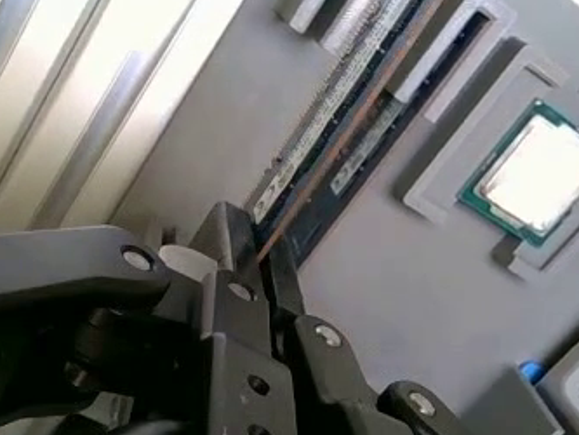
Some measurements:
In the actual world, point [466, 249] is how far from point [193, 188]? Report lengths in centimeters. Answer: Estimated: 9.8 centimeters.
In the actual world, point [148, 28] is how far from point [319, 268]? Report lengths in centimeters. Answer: Estimated: 9.8 centimeters.
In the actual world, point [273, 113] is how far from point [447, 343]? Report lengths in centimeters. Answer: Estimated: 11.3 centimeters.
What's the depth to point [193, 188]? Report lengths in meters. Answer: It's about 0.227 meters away.
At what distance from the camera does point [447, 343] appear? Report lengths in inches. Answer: I'd say 10.4 inches.
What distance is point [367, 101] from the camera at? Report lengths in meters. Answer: That's 0.136 meters.
